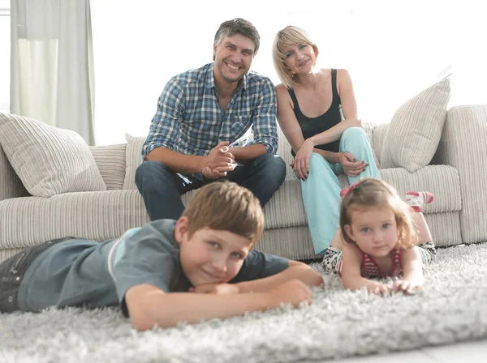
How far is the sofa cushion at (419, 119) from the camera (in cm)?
213.7
